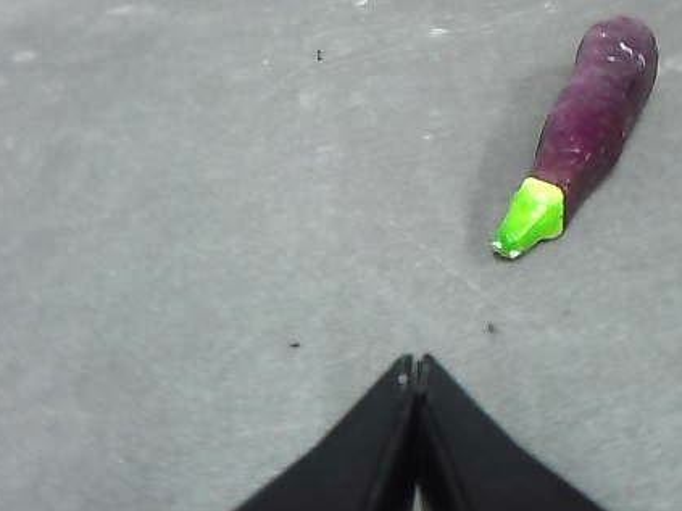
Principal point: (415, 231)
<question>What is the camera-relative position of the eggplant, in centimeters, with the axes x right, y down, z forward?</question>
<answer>(7.2, -4.4, 31.3)</answer>
